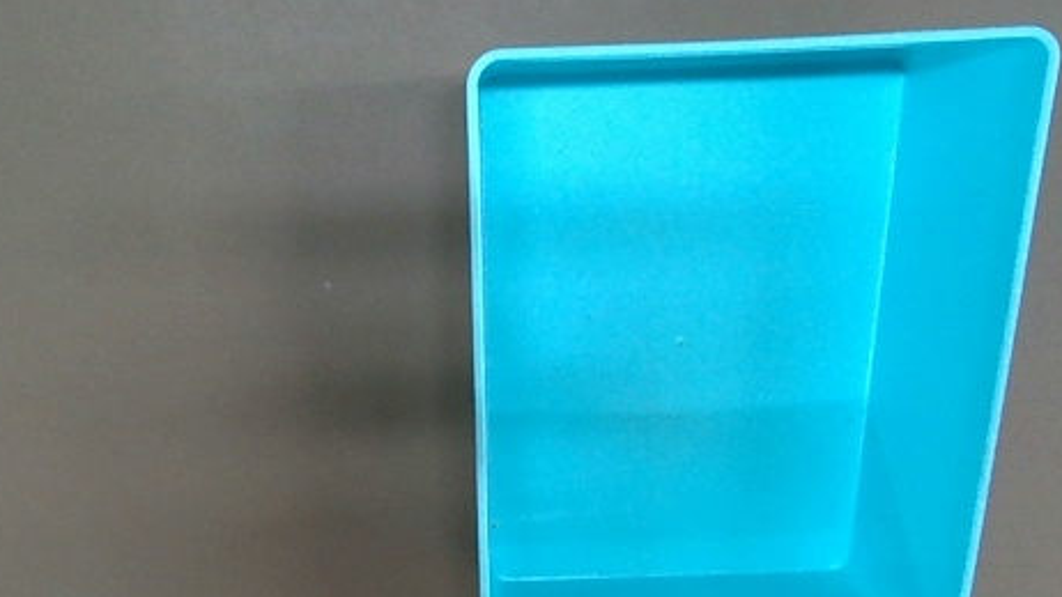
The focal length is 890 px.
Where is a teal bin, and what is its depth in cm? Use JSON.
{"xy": [752, 246], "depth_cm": 48.1}
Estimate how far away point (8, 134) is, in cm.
47.0
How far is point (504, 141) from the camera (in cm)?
46.7
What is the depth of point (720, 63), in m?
0.43
